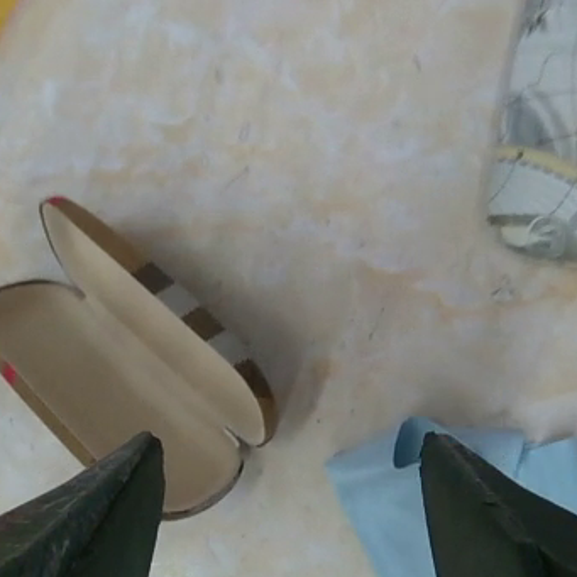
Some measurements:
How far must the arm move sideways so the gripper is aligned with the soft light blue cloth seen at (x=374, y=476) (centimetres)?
Right: 2.9 cm.
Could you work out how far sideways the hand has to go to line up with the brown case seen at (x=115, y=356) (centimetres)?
Left: 9.9 cm.
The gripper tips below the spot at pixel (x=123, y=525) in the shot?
No.
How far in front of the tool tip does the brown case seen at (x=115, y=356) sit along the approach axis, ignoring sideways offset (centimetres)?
About 14.1 cm.
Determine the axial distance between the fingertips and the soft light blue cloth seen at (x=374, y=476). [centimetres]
About 5.3 cm.
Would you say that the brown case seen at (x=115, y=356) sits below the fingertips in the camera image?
No.
